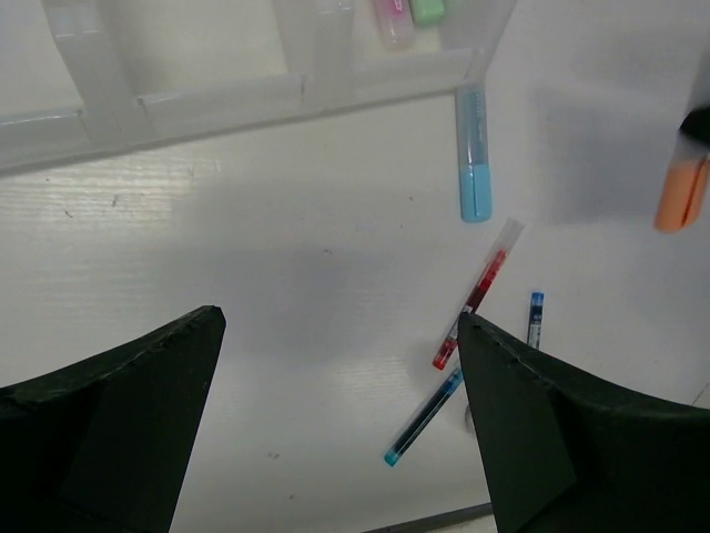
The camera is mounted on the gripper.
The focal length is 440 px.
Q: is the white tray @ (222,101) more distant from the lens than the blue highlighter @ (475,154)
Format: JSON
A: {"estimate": false}
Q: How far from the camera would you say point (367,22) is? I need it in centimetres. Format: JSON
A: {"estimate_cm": 30.2}
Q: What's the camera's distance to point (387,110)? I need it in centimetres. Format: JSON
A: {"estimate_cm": 32.2}
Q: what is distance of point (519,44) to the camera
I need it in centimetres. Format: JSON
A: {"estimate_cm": 35.1}
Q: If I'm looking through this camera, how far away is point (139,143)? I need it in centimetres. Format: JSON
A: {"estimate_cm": 27.1}
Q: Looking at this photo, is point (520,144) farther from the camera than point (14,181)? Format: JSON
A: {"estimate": true}
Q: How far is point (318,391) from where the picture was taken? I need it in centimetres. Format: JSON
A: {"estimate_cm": 33.5}
